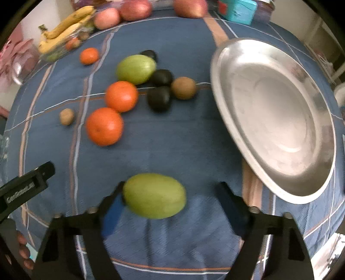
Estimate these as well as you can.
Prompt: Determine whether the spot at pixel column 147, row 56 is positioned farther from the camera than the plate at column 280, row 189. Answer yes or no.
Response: yes

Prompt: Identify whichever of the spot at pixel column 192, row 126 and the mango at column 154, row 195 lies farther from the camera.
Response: the spot at pixel column 192, row 126

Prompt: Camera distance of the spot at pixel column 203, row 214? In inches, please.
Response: around 4.8 in

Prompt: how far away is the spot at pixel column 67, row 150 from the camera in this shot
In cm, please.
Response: around 14.9 cm

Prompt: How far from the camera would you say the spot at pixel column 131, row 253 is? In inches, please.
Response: around 4.6 in

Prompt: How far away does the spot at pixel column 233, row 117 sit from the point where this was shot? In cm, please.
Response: around 13.7 cm

